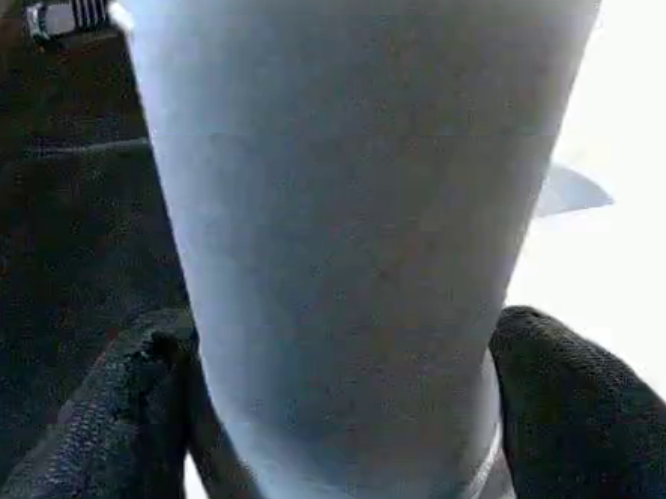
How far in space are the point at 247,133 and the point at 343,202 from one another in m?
0.011

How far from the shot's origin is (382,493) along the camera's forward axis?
8.6cm

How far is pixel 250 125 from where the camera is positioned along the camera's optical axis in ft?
0.169

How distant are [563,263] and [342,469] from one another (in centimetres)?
11.2

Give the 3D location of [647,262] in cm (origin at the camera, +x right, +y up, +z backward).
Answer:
(8.9, -0.4, -17.2)

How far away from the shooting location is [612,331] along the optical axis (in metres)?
0.158

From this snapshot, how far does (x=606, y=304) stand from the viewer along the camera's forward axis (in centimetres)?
16.2

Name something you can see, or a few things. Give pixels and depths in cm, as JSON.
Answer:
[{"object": "tube", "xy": [345, 220], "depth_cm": 5.7}]

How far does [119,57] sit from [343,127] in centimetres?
25.8

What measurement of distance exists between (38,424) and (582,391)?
0.438 ft

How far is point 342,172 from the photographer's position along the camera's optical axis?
0.053m

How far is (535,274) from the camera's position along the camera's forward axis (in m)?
0.168

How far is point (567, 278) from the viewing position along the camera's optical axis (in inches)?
6.56

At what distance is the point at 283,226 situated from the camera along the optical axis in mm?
57

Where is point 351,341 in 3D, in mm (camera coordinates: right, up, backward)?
(2, -10, -66)
